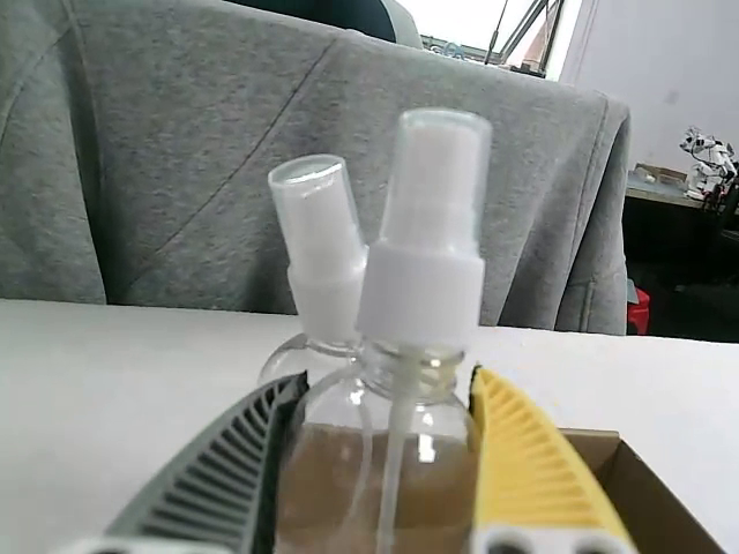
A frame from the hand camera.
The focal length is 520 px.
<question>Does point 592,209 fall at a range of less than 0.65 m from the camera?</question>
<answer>yes</answer>
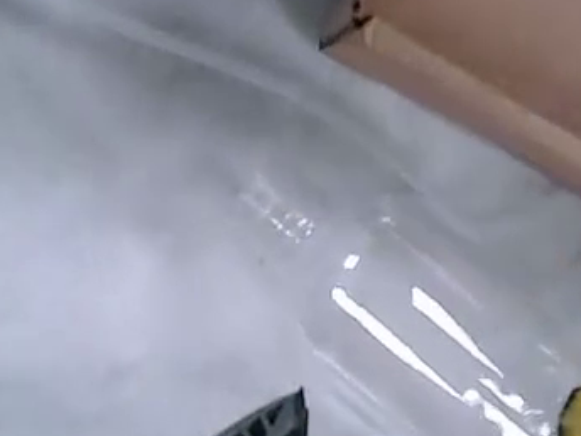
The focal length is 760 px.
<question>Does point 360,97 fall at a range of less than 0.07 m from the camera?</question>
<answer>no</answer>
